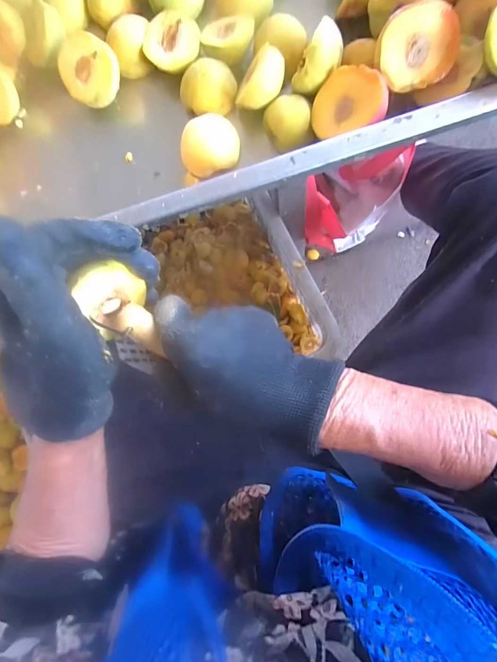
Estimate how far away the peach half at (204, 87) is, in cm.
36.6
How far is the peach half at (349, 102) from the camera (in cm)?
34.1
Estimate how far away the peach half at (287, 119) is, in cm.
35.8
